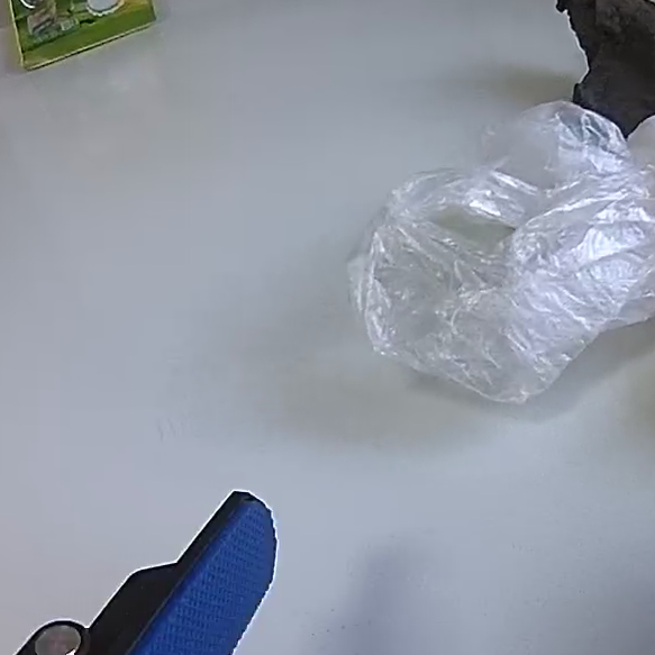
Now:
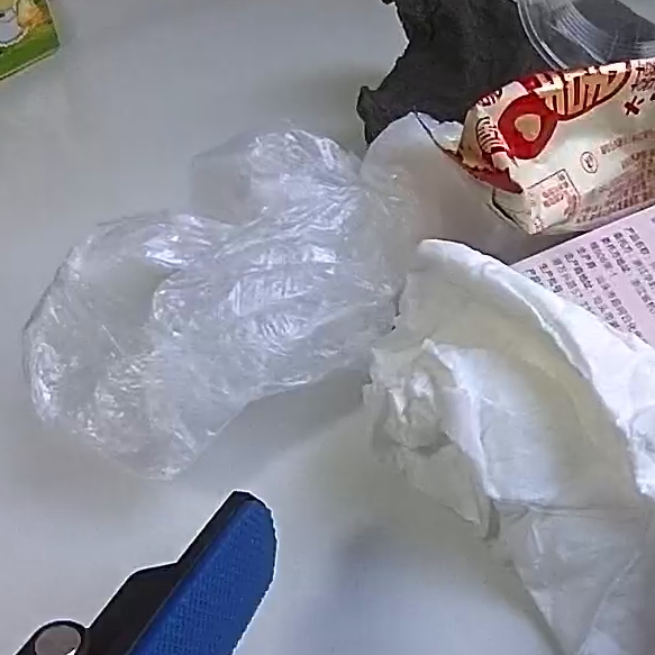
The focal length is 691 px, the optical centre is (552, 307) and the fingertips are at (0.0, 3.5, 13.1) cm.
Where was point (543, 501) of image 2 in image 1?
out of view
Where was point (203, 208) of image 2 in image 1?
[510, 170]
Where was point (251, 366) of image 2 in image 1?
[603, 302]
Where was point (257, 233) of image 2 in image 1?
[586, 193]
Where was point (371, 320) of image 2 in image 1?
out of view
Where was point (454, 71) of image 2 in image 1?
[647, 78]
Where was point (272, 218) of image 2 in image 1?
[596, 182]
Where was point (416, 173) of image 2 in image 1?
out of view
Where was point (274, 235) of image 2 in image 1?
[606, 196]
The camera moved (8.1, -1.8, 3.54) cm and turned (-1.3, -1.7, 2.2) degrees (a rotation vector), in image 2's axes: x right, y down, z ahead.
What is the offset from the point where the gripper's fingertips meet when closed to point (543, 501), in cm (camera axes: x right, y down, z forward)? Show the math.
In image 1: out of view, so can't triangulate
Depth by eye ≈ 12.0 cm
Right of the camera = (x - centre x) × depth / focal length = (543 - 552) × 12.0 / 691 = -0.2 cm
Down from the camera = (y - centre y) × depth / focal length = (501 - 307) × 12.0 / 691 = 3.4 cm
From the fingertips = (right, down, depth) - fingertips = (-0.2, 3.4, 12.0) - (0.0, 3.5, 13.1) = (-0.2, -0.1, -1.1) cm
Between the fingers? yes
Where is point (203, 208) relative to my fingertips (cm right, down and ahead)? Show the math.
In image 1: (510, 170)
Lens distortion: too large to triangulate
Depth by eye ≈ 15.7 cm
Right of the camera ≈ -8.8 cm
Down from the camera ≈ -2.5 cm
From the fingertips = (right, down, depth) - fingertips = (-8.8, -2.5, 15.7) - (0.0, 3.5, 13.1) = (-8.8, -6.0, 2.6) cm
Between the fingers? no
